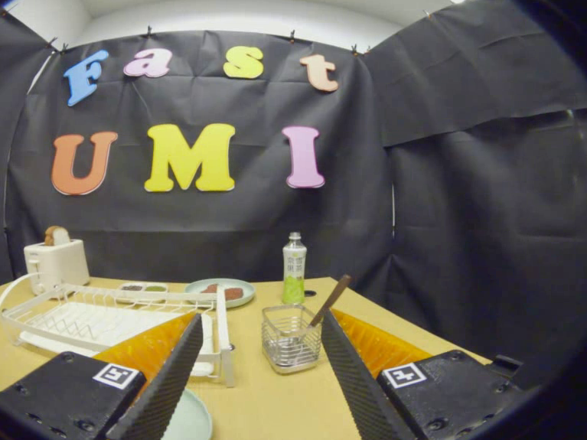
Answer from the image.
[request] Where along the depth axis is point (58,159), counting from the camera (cm)? Leave out the unit.
[reply] 63.3
[request] Checking: how far is point (443,252) from my camera right now (cm)? Leave out the unit.
[reply] 83.6
[request] Find the real distance, not the image one, between point (347,321) and point (271,164). [cm] Leave out the unit.
[reply] 89.4
[request] What's the camera depth reading for point (347,321) (cm)? Leave out the unit.
[reply] 12.9
